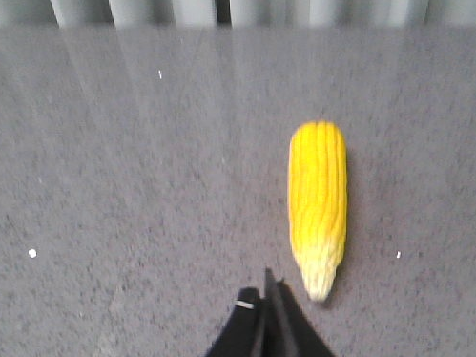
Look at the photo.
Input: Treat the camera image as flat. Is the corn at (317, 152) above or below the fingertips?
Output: above
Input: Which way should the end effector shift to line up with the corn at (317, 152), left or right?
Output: right
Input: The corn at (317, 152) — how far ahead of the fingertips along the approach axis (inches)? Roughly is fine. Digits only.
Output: 12
